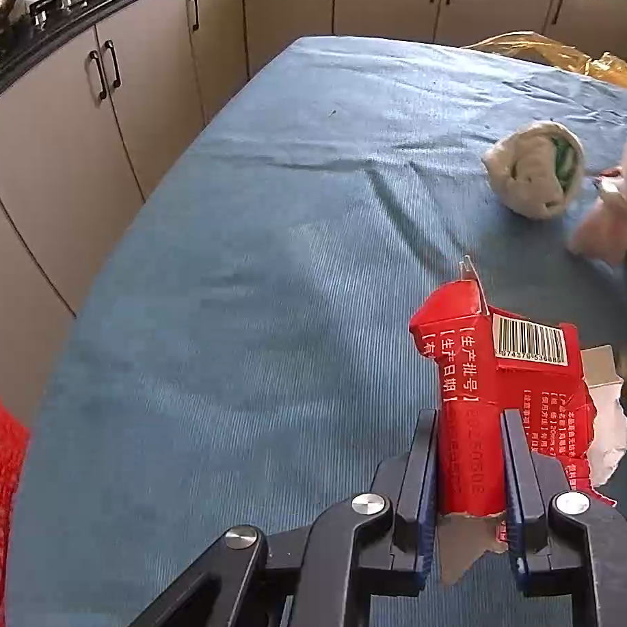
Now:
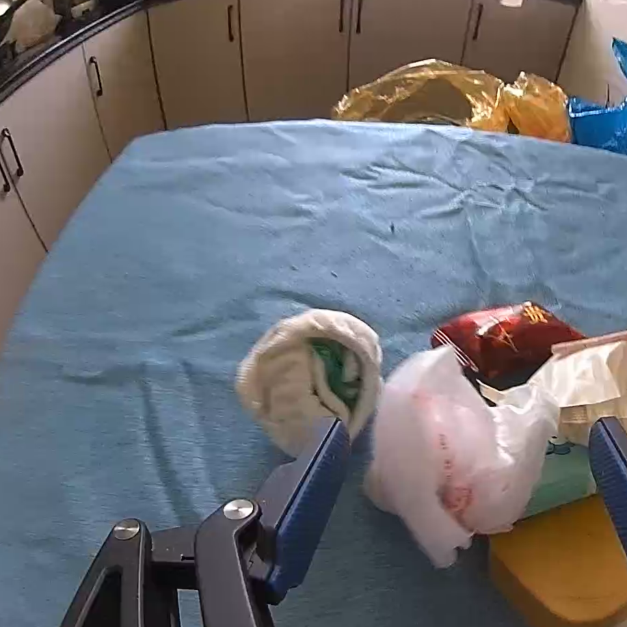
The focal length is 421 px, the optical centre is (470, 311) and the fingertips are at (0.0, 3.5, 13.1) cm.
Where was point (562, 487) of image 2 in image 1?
out of view
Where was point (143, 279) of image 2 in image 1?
[351, 115]
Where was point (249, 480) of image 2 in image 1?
[481, 230]
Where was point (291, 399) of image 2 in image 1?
[539, 164]
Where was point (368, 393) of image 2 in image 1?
[576, 182]
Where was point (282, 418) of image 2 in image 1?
[529, 177]
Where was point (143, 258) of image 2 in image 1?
[345, 104]
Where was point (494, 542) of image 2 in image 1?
out of view
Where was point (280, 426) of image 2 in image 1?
[527, 183]
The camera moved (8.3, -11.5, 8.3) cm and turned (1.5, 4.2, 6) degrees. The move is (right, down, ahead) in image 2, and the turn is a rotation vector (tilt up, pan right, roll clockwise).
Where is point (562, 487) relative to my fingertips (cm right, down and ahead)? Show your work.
Same point in image 1: out of view, so can't triangulate
Estimated depth ≈ 14.3 cm
Right of the camera ≈ 3.4 cm
Down from the camera ≈ 6.5 cm
Offset = (right, down, depth) - fingertips = (3.4, 6.5, 14.3) - (0.0, 3.5, 13.1) = (3.4, 3.0, 1.2) cm
Between the fingers? no
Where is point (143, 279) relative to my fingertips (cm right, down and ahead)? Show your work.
Same point in image 1: (351, 115)
Lens distortion: too large to triangulate
Estimated depth ≈ 21.2 cm
Right of the camera ≈ -21.3 cm
Down from the camera ≈ -2.0 cm
Offset = (right, down, depth) - fingertips = (-21.3, -2.0, 21.2) - (0.0, 3.5, 13.1) = (-21.3, -5.5, 8.1) cm
Between the fingers? no
